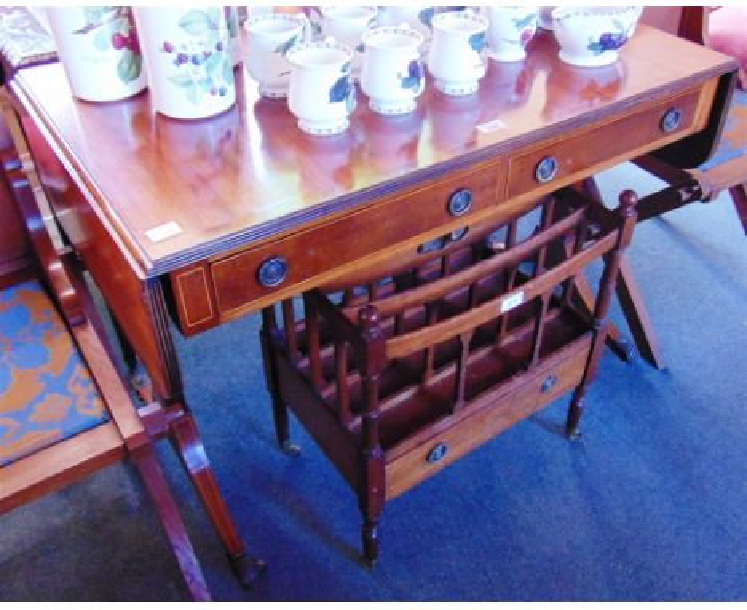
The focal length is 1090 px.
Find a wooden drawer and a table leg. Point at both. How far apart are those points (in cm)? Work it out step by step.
Wooden drawer: at (328, 246), depth: about 149.9 cm
Table leg: at (190, 438), depth: about 164.6 cm
Offset across the image: about 35.4 cm
Depth offset = 164.6 - 149.9 = 14.7 cm
Distance = sqrt(offset across the image^2 + depth offset^2) = sqrt(35.4^2 + 14.7^2) = 38.3 cm
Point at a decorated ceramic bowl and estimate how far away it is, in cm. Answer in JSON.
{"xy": [592, 32], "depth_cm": 171.3}
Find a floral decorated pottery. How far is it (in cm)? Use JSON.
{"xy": [187, 59], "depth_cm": 151.8}
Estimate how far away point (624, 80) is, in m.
1.731
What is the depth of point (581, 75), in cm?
174.5
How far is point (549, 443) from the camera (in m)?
2.107
